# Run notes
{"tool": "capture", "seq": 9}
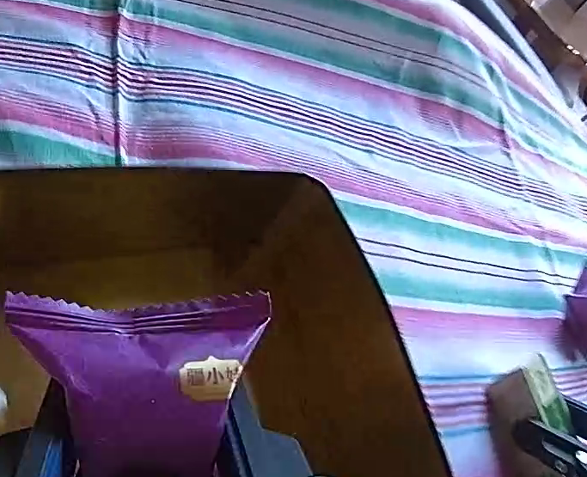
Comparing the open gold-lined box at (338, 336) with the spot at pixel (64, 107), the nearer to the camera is the open gold-lined box at (338, 336).
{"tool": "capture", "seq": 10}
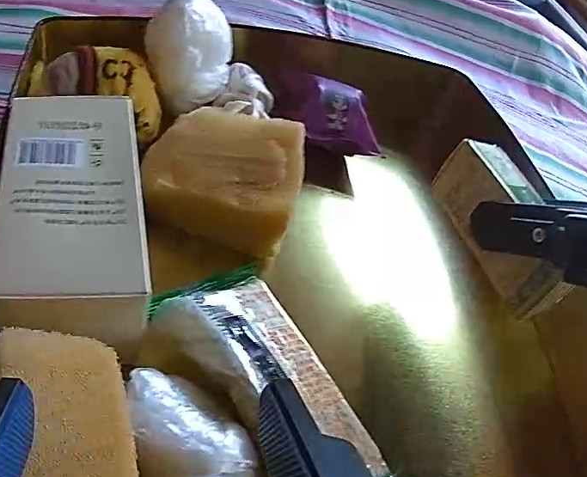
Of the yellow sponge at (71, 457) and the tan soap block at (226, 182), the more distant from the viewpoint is the tan soap block.
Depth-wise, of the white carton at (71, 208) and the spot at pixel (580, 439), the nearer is the white carton at (71, 208).
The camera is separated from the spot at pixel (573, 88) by 537 millimeters.
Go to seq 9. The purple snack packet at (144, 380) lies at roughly 91 millimeters from the camera.
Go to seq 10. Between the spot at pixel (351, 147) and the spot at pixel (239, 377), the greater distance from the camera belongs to the spot at pixel (351, 147).
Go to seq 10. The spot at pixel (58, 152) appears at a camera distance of 174 millimeters.
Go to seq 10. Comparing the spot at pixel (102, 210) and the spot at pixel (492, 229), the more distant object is the spot at pixel (492, 229).
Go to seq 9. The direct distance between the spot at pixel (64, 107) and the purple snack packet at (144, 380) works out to 188 millimeters.
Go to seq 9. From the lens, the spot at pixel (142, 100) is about 266 millimeters away.
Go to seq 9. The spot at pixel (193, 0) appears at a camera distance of 328 millimeters.
